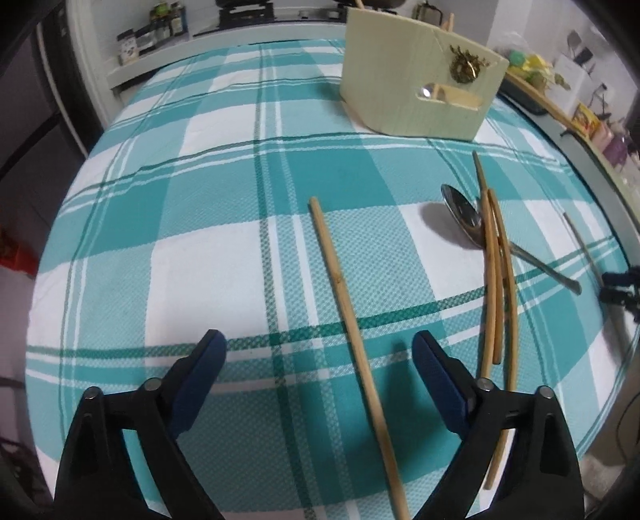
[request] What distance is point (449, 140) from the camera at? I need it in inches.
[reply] Roughly 8.9 in
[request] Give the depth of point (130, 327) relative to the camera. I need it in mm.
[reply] Roughly 117 mm
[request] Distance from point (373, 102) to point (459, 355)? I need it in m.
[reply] Roughly 0.223 m
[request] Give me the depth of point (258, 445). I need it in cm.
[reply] Roughly 9.5 cm
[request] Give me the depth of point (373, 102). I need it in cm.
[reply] Roughly 19.5 cm
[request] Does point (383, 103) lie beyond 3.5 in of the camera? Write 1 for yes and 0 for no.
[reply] 1
